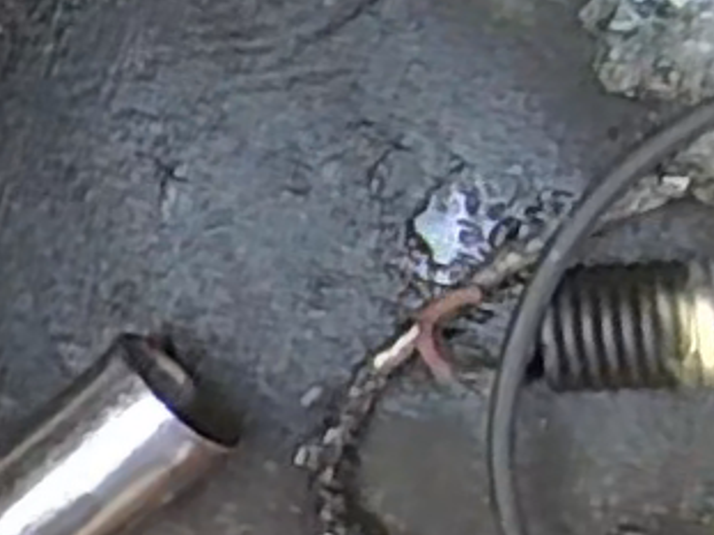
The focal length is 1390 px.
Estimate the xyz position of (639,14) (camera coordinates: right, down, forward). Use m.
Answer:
(0.060, -0.054, 0.297)

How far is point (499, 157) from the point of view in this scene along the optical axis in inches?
12.49

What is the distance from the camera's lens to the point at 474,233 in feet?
1.040

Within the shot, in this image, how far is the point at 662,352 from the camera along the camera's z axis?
0.287 metres

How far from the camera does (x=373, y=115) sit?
0.320m

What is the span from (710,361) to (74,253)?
0.480 feet

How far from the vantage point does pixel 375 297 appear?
319mm

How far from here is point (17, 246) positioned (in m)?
0.329

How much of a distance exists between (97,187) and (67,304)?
0.093 ft

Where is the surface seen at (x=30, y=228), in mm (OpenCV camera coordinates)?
(-77, -9, 329)

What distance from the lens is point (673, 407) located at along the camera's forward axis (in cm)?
31.2

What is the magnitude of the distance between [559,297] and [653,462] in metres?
0.049

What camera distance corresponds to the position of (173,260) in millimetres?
325

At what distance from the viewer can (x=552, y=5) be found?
0.316 meters

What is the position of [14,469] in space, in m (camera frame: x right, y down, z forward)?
(-0.074, 0.043, 0.299)
